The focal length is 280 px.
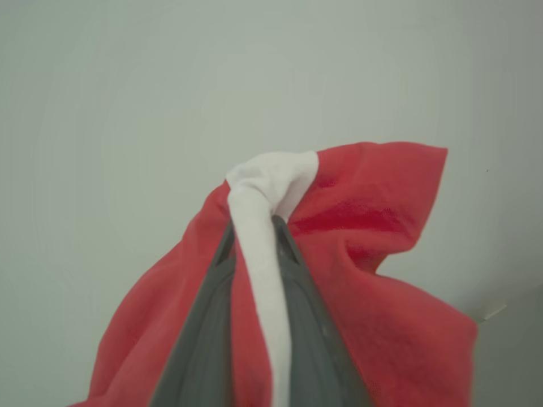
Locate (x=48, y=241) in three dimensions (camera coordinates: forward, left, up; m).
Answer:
(0.339, 0.297, -0.052)

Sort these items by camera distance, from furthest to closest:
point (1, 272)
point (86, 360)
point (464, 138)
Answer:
point (464, 138) → point (86, 360) → point (1, 272)

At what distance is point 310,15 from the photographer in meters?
0.403

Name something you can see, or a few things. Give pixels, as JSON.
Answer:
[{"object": "garment", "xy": [370, 226]}]

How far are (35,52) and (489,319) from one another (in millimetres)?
953

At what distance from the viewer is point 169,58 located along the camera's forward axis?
35.4 centimetres

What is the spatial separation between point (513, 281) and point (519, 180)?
0.230 meters

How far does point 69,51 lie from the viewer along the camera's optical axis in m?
0.315

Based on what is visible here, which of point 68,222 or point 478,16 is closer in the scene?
point 68,222

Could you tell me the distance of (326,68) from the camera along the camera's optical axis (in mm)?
424

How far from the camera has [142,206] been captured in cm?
37.1

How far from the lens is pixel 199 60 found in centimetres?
36.6

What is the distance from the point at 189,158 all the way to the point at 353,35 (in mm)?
316

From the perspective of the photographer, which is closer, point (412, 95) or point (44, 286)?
point (44, 286)

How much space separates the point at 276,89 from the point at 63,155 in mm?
306

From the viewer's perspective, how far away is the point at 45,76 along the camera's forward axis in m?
0.310

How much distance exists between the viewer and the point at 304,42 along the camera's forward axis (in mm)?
407

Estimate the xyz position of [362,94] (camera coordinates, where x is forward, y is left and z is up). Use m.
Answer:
(0.450, -0.144, 0.174)
